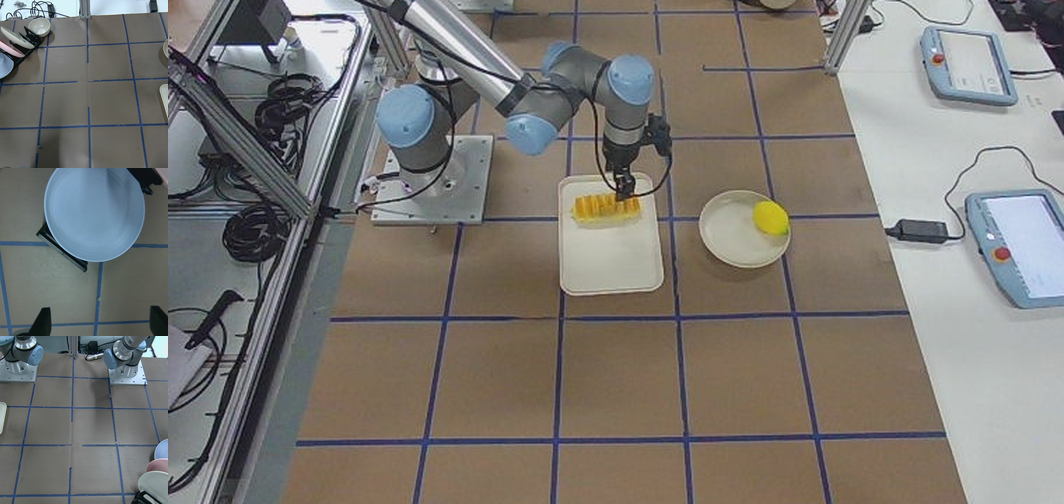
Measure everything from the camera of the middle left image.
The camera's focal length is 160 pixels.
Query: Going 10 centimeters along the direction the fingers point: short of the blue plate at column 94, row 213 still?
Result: yes
